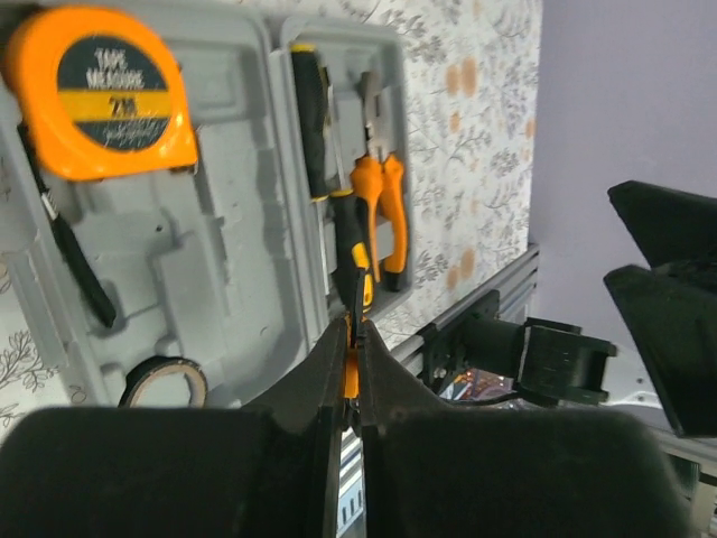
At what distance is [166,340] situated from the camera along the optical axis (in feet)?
0.663

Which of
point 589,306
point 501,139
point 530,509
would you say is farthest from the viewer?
point 589,306

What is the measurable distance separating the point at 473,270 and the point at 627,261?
32.3cm

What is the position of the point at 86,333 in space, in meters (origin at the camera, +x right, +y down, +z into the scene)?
(-0.107, 0.023, 0.168)

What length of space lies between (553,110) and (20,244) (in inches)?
27.74

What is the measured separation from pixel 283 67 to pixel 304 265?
106 millimetres

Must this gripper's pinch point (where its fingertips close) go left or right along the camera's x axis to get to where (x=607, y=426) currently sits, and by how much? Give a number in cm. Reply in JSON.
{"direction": "right", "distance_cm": 2.3}

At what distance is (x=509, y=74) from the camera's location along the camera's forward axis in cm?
53.5

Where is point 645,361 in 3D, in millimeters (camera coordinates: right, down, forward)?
(123, 37, 186)

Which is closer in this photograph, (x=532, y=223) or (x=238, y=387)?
(x=238, y=387)

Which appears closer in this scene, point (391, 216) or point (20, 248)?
point (20, 248)

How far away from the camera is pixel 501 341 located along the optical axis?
480mm

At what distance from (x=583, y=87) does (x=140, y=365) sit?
69.1 cm

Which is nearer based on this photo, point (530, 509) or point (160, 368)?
point (530, 509)

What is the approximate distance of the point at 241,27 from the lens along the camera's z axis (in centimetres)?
20.2

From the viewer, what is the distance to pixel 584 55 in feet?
2.042

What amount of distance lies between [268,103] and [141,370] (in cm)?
14.3

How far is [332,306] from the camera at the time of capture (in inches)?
11.54

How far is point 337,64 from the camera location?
27.6 cm

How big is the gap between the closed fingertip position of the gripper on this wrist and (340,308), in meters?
0.151

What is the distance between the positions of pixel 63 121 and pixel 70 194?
0.103 feet

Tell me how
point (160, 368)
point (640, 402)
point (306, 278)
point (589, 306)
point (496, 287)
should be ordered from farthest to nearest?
point (589, 306), point (496, 287), point (640, 402), point (306, 278), point (160, 368)

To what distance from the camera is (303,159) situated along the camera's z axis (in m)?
0.243

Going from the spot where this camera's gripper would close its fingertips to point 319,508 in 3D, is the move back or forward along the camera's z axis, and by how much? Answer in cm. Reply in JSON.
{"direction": "back", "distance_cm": 8.5}

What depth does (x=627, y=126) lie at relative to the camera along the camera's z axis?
0.623 m

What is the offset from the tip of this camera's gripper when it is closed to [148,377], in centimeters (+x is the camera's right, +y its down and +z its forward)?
(-9.1, 2.7, 4.4)

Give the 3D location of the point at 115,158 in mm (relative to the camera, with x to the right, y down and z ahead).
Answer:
(-92, -43, 161)
